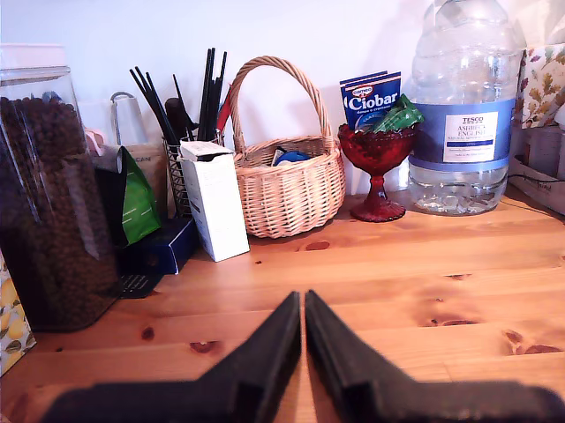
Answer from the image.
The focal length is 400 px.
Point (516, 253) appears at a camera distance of 53 cm.
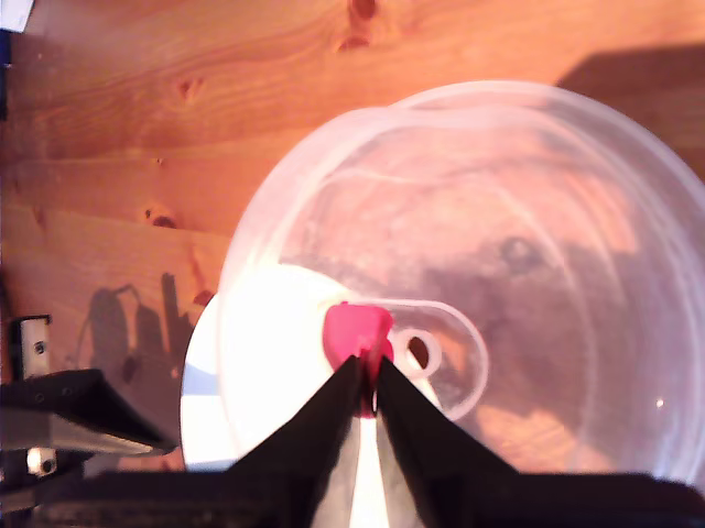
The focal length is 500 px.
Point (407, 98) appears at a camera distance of 21 cm.
